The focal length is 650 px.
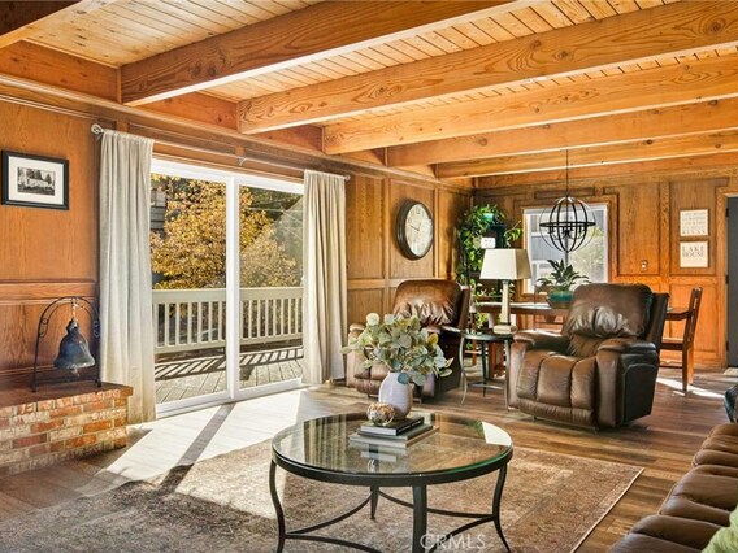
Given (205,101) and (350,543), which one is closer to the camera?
(350,543)

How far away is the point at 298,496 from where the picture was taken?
3.27 metres

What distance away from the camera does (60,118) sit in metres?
4.47

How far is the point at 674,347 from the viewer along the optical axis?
633 centimetres

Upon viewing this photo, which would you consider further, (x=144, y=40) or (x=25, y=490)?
(x=144, y=40)

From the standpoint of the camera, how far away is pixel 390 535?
9.12 ft

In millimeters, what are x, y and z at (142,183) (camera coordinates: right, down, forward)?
(-1704, -698, 4882)

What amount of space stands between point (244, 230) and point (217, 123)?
1039mm

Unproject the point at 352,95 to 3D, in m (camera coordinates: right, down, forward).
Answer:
(-0.12, -1.39, 4.96)

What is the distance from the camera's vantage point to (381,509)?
307cm

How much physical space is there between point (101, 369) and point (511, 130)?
464 cm

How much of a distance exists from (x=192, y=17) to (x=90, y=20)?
24.5 inches

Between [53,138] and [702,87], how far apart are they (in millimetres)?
4550

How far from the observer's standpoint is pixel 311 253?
651cm

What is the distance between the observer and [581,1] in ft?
11.7

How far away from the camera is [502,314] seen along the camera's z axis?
6.19 metres

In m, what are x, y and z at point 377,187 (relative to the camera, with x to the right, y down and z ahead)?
(0.10, -1.05, 7.66)

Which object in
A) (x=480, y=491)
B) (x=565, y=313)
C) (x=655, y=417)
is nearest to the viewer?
(x=480, y=491)

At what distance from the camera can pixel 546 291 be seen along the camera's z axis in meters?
8.34

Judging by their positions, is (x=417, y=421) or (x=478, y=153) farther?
(x=478, y=153)

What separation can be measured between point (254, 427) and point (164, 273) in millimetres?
1749

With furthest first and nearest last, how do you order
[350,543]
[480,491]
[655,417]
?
[655,417], [480,491], [350,543]

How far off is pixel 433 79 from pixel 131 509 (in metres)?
3.29
